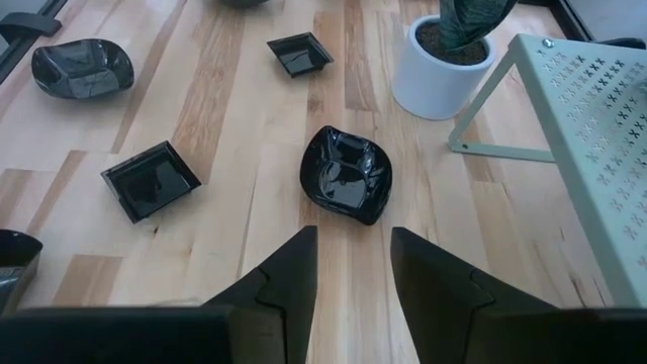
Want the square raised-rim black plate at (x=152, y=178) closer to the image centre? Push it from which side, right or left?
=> left
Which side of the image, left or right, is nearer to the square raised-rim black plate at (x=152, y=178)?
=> left
